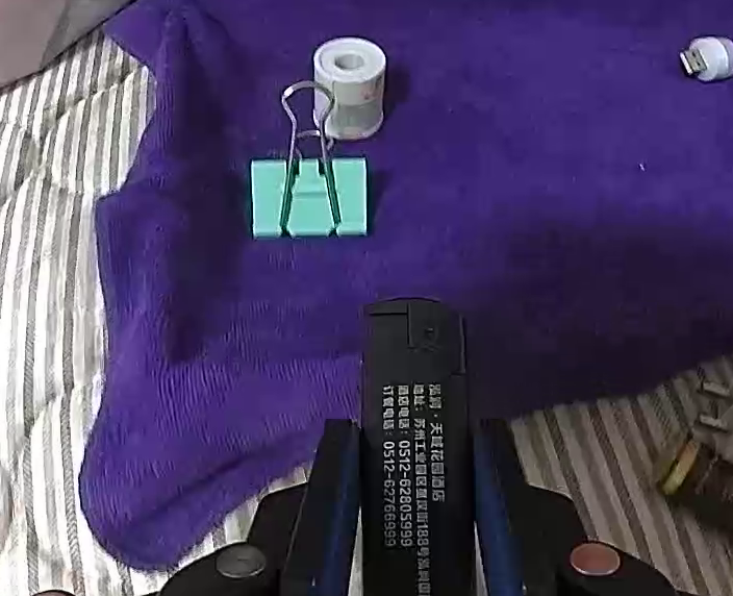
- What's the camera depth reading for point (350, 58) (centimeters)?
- Roughly 24.6 centimetres.
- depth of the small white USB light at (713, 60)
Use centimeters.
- Roughly 28.0 centimetres.
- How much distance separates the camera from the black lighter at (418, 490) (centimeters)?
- Roughly 11.3 centimetres.
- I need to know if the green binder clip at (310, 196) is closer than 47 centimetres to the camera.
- Yep.
